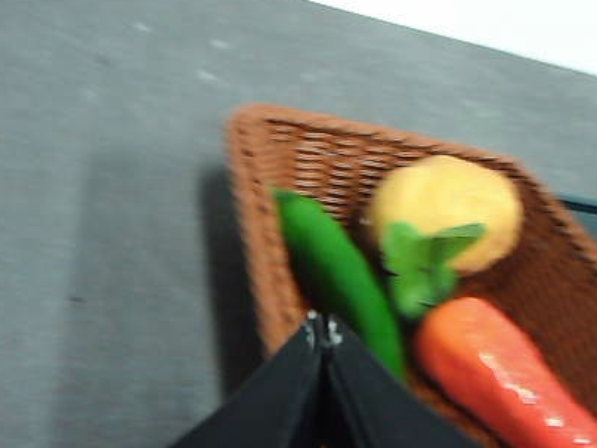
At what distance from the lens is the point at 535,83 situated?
2.631ft

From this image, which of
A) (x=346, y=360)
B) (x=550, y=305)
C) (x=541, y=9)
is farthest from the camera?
(x=541, y=9)

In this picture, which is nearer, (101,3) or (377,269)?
(377,269)

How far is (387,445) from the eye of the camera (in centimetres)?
8.4

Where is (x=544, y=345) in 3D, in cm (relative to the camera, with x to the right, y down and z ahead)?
(12.6, 6.2, 34.3)

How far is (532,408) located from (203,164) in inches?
9.35

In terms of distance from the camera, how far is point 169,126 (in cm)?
43.9

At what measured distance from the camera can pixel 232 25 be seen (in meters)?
0.631

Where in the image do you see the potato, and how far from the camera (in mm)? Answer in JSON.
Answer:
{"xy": [448, 203], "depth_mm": 328}

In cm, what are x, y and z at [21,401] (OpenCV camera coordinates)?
(-9.9, 6.4, 24.8)

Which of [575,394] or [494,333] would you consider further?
[575,394]

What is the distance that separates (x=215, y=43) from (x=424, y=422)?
53.0 cm

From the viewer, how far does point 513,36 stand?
838mm

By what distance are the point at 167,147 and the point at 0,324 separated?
17.4 cm

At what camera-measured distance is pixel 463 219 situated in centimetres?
32.8

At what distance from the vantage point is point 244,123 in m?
0.336

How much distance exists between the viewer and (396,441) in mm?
84

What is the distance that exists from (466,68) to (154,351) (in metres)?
0.588
